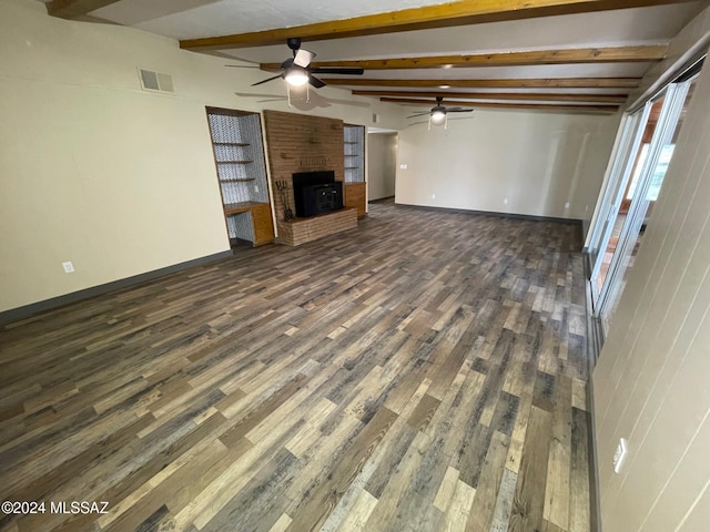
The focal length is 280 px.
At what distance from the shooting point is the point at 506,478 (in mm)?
1486

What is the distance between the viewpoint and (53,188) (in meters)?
2.98

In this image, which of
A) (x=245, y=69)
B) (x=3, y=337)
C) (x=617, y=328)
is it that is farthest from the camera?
(x=245, y=69)

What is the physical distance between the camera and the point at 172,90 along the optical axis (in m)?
3.64

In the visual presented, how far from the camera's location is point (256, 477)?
1504 mm

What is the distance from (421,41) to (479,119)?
5.08m

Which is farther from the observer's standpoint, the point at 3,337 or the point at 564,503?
the point at 3,337

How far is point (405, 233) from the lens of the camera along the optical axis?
6.07 metres

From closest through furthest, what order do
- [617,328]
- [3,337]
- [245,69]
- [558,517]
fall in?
[558,517] < [617,328] < [3,337] < [245,69]

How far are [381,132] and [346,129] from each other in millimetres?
2352

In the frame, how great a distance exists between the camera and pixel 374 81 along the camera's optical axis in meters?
4.62

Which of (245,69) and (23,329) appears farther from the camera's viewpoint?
(245,69)

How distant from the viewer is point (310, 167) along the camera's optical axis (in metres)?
5.67

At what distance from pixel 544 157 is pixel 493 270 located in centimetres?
450

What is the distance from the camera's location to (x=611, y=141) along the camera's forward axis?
5.73 m

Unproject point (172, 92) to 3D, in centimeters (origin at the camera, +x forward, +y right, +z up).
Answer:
(365, -235, 224)

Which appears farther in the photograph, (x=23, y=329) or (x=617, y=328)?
(x=23, y=329)

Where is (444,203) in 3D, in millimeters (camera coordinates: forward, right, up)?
(8188, 2579, 1810)

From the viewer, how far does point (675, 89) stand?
2299 millimetres

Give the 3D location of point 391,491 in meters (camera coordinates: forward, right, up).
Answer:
(1.43, 0.18, -1.14)

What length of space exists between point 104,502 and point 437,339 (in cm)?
238

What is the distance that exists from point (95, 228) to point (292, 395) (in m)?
3.21

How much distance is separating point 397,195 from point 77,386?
8.19m
